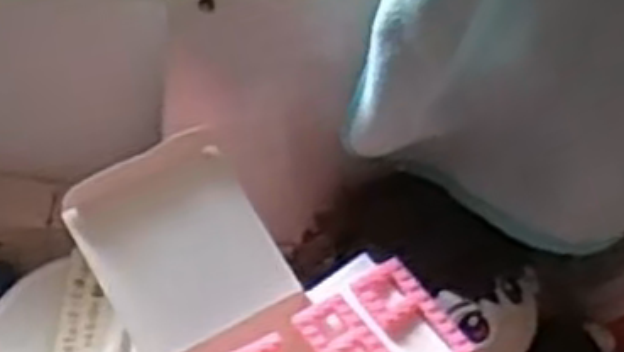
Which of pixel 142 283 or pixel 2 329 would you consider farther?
pixel 2 329

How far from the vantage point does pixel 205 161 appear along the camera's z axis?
599 millimetres

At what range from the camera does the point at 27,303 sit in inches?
26.23

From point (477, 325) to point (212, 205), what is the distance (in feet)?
0.466

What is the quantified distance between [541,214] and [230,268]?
15.1 cm

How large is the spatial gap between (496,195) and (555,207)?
30mm

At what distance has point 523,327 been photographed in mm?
606

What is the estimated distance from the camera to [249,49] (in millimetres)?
713

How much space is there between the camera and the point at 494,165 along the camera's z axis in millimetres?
591

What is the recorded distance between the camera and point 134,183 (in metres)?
0.577

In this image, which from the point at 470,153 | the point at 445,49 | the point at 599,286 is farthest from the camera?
the point at 599,286

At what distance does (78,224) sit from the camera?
0.562 m

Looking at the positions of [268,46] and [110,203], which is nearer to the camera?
[110,203]

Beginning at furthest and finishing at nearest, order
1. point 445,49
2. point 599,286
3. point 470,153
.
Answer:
point 599,286 → point 470,153 → point 445,49

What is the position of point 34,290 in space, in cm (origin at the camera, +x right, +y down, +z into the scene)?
(-16.1, 6.7, 67.3)

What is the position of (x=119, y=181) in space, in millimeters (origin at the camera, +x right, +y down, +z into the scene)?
(-95, 3, 572)

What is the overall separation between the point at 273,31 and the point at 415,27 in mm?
215

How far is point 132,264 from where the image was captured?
1.840 ft

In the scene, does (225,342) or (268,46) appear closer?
(225,342)

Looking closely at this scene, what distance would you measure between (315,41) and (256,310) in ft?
0.677

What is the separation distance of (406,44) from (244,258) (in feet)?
0.458

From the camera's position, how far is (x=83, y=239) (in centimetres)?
56.1

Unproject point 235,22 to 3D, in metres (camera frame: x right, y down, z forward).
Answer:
(-0.046, -0.092, 0.706)
